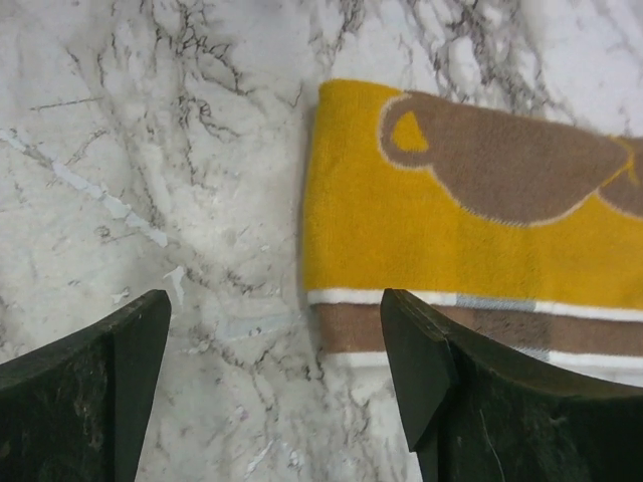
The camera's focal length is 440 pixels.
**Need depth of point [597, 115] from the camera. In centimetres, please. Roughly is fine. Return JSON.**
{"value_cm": 30}

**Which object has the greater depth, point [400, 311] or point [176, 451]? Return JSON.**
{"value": "point [176, 451]"}

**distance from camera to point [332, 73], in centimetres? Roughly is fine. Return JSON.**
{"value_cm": 25}

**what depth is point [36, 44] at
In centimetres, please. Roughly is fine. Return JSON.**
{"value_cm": 20}

